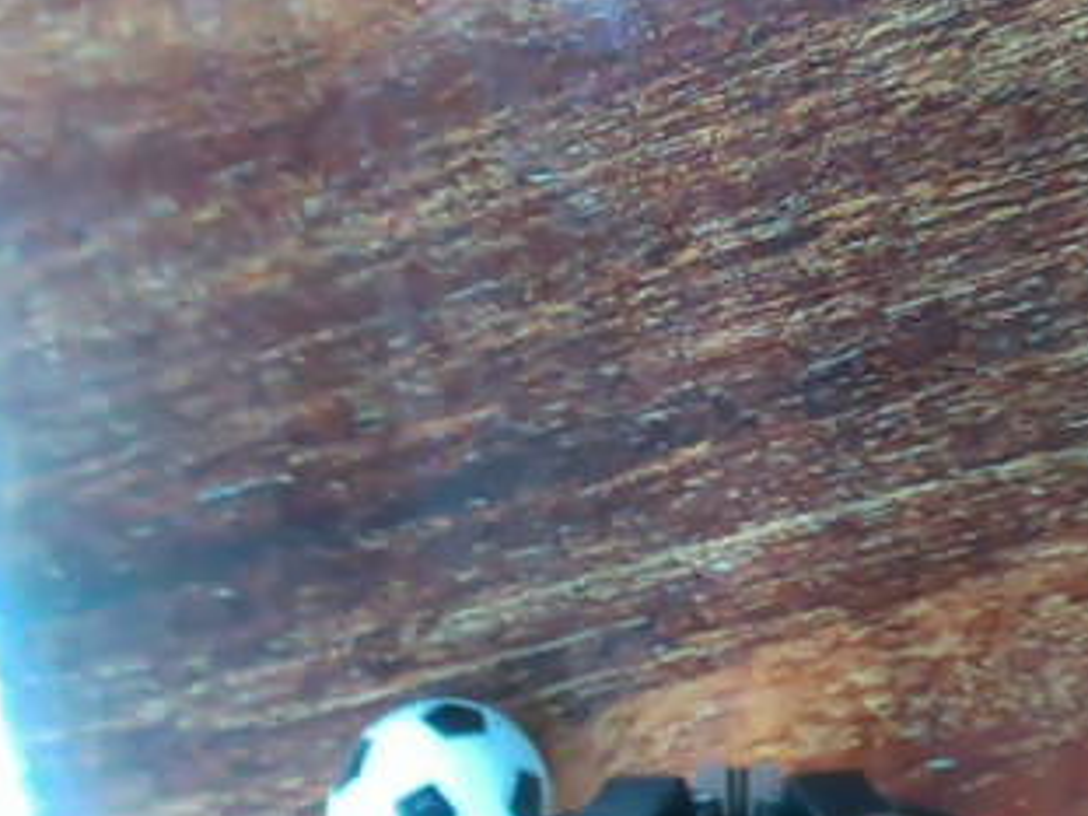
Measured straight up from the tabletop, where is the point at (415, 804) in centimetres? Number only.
3.6
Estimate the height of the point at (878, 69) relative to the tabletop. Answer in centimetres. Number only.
0.0
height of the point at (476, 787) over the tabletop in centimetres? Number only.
3.3
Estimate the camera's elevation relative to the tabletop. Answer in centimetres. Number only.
28.3
